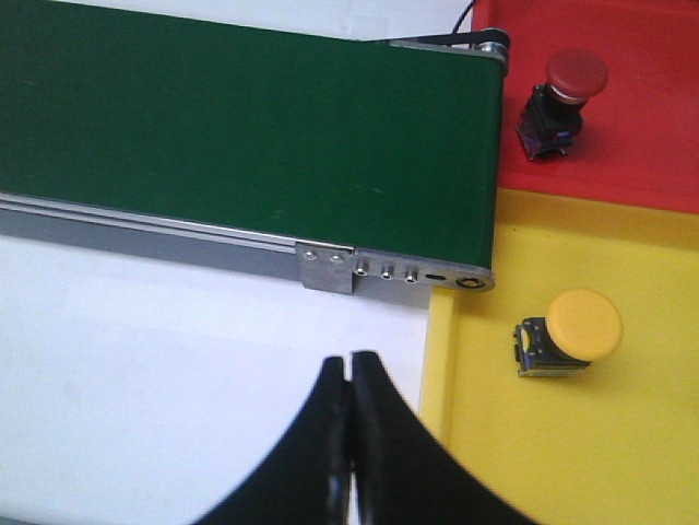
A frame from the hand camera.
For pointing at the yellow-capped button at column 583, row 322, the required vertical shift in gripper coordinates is down.
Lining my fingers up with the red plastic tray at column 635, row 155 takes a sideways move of 21.1 cm to the right.
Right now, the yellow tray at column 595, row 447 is 26.8 cm from the gripper tips.
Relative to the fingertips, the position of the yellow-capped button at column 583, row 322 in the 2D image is higher.
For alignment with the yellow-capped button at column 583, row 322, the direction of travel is right.
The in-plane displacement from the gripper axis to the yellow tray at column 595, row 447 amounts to 14.5 cm to the right and 15.3 cm down.
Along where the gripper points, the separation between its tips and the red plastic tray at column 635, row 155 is 30.9 cm.
